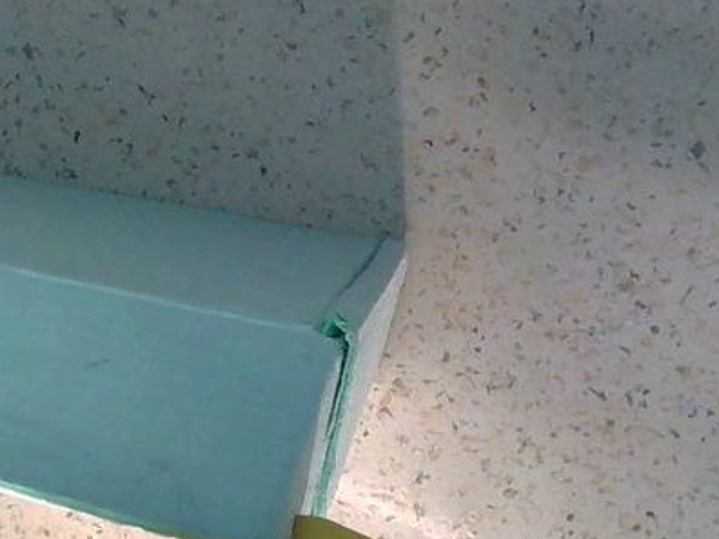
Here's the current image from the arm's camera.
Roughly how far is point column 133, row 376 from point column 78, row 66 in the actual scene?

0.144 meters.

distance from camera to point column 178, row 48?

0.202 meters.

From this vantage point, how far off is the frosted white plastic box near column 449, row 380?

Not visible.

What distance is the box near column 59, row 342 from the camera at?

0.099 meters.

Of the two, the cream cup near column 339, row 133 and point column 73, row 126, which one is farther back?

Cream cup not found.

